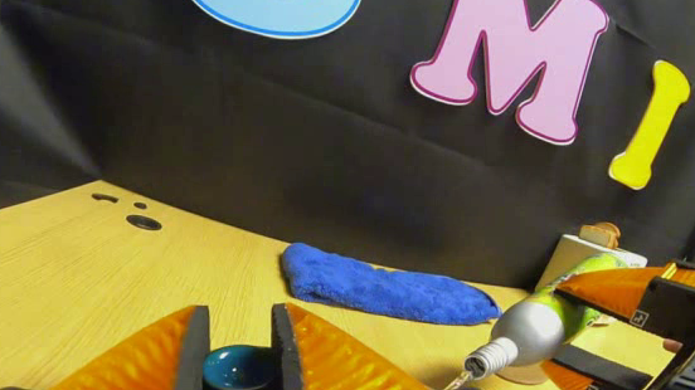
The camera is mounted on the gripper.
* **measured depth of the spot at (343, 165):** 0.624m
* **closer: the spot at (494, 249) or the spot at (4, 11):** The spot at (4, 11)
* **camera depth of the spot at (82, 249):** 0.364m
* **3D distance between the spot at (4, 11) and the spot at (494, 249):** 0.985m
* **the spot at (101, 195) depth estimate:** 0.563m
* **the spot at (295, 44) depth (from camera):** 0.548m
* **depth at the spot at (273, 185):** 0.630m
